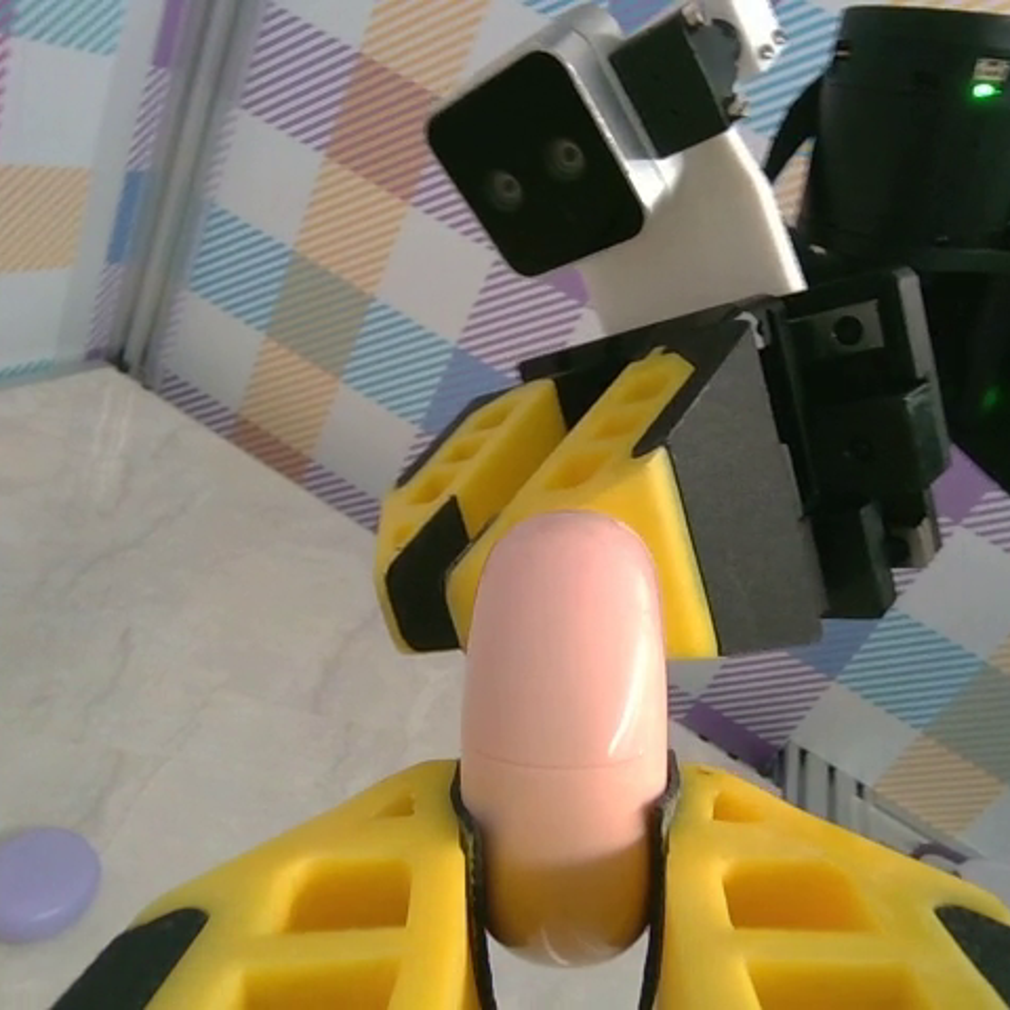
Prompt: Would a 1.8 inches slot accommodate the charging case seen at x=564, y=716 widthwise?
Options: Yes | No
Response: Yes

